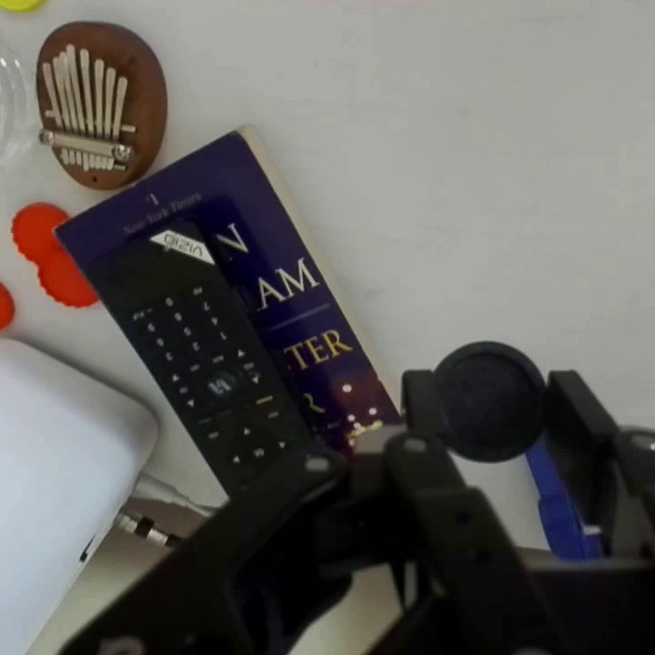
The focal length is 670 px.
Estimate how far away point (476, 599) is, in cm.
7.9
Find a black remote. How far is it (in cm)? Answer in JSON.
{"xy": [216, 364], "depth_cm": 29.3}
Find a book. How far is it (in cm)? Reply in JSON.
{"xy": [298, 282], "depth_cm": 30.1}
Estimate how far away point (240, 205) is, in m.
0.29
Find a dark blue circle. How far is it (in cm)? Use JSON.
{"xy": [489, 402], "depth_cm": 17.2}
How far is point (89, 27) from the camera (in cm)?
27.3
